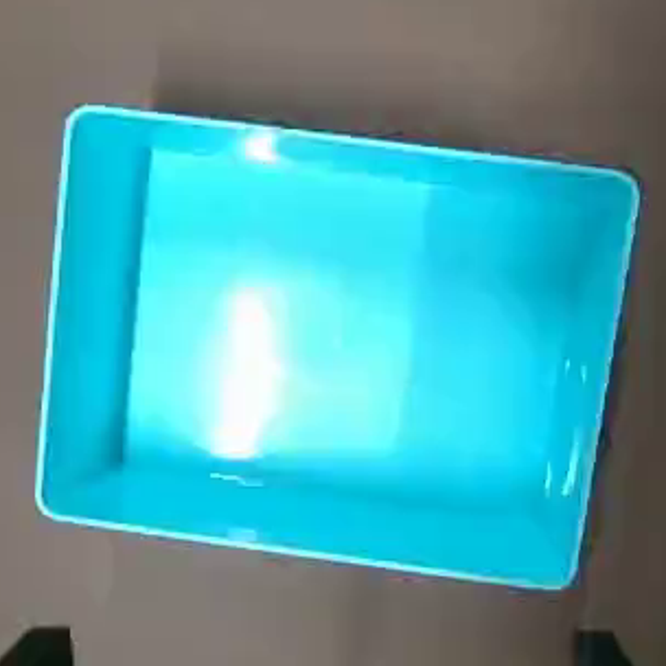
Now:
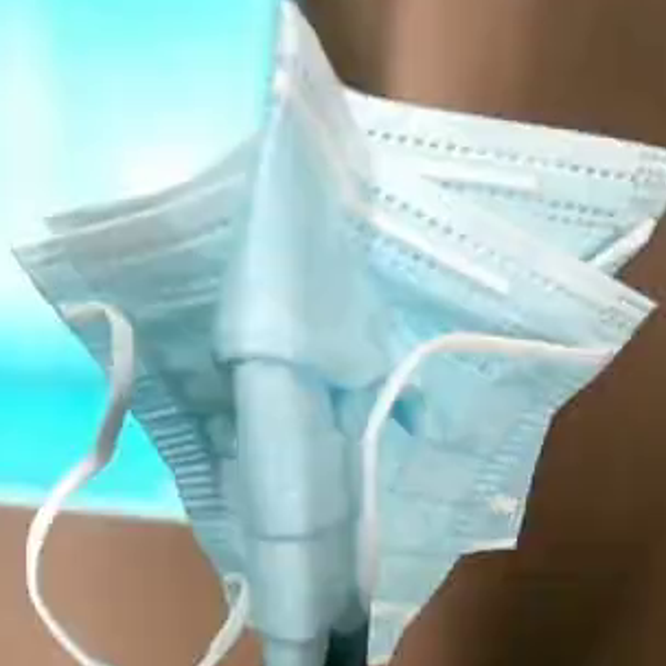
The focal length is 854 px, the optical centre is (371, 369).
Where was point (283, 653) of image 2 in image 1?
moved
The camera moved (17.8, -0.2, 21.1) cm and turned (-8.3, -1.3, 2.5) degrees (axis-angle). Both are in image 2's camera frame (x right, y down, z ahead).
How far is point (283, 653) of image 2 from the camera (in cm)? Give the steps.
In image 1: it moved, so can't triangulate
Estimated depth ≈ 11.7 cm
